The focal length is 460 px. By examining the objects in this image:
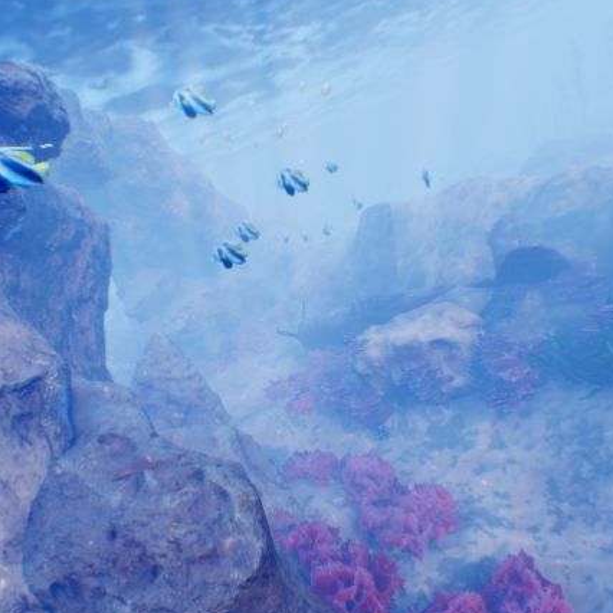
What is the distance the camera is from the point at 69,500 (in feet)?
22.5

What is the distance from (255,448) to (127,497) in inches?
251

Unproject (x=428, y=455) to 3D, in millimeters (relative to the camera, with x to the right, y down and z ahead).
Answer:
(3242, 4051, 12470)

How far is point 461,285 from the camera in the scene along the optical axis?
15588 millimetres

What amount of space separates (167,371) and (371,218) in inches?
485

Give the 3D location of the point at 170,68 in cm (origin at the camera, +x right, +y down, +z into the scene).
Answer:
(-583, -1004, 1979)

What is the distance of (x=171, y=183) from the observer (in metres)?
24.1

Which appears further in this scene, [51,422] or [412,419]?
[412,419]

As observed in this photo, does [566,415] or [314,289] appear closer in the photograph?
[566,415]

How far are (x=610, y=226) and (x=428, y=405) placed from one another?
25.0 feet

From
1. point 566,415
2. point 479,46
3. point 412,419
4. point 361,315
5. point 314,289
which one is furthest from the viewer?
point 479,46

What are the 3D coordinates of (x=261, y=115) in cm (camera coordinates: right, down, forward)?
(-389, -1567, 3893)

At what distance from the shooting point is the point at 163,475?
6.77m

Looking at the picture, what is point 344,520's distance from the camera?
33.3 ft

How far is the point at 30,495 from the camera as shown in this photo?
7.13 meters

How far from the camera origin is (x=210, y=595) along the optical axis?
18.4 feet

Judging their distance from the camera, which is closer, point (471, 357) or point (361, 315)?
point (471, 357)

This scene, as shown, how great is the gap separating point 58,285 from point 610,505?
13063 mm

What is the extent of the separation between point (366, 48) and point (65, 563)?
35035 mm

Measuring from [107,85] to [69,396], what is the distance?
14.4 metres

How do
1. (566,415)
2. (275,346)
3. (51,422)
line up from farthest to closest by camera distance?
(275,346), (566,415), (51,422)

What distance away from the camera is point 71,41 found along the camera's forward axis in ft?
45.9

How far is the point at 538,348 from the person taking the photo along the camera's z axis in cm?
1329
